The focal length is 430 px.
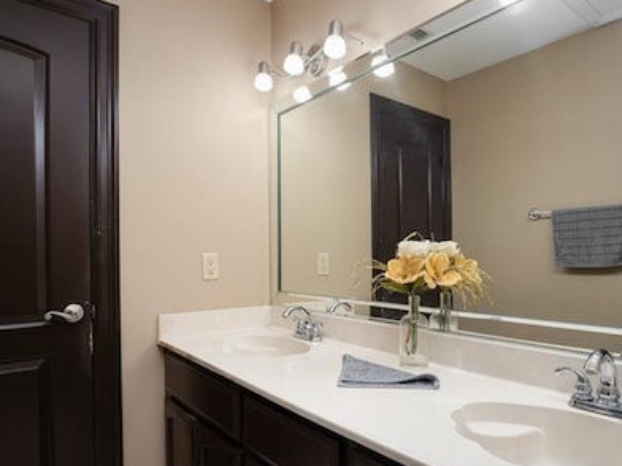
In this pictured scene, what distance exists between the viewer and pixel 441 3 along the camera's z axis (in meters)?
1.39

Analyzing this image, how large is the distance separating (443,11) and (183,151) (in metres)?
1.18

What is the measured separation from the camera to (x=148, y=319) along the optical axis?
1837 mm

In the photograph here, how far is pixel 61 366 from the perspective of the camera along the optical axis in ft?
5.49

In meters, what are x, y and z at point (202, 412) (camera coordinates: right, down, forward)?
(-0.37, 0.63, 1.50)

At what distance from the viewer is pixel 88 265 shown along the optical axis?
1.73 m

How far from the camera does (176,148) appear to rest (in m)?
1.94

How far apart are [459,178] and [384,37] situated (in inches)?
25.3

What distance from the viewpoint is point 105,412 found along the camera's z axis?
5.68 ft

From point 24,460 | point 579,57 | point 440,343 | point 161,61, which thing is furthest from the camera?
point 161,61

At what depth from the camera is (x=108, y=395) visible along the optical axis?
1.74 m

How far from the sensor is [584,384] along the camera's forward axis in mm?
910

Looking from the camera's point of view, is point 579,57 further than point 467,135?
No

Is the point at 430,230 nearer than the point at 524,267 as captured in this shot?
No

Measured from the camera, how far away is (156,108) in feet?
6.22

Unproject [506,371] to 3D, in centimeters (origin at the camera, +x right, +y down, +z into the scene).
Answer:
(54, 38, 111)

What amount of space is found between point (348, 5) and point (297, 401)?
4.99 feet

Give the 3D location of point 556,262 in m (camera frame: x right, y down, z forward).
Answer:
(0.65, 0.08, 1.09)

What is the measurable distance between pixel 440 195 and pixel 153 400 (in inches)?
56.3

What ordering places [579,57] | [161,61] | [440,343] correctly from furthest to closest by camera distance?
1. [161,61]
2. [440,343]
3. [579,57]

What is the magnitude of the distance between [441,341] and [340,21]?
1312 mm

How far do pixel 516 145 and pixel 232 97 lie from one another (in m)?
1.36

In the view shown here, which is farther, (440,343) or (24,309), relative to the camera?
(24,309)
